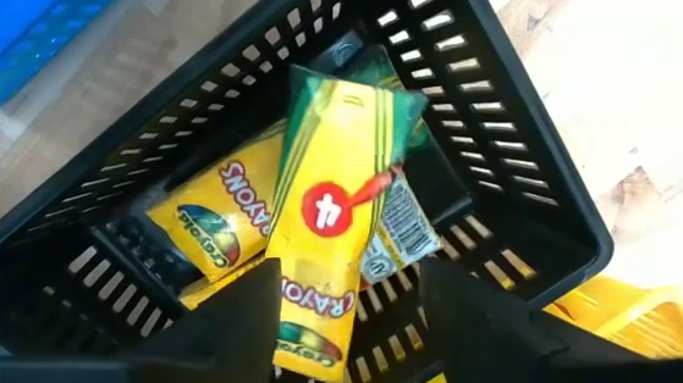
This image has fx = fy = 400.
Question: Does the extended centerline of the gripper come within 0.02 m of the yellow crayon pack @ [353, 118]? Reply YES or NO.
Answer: NO.

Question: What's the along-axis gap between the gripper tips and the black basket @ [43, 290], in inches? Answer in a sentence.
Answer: The axial distance from the jaws to the black basket @ [43, 290] is 0.4 in.

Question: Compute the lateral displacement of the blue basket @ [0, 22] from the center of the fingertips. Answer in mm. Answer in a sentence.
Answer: I need to move sideways to line up with the blue basket @ [0, 22], and the move is 73 mm left.

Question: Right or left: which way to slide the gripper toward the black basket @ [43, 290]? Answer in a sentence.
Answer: To reach the black basket @ [43, 290], the hand has to go left.

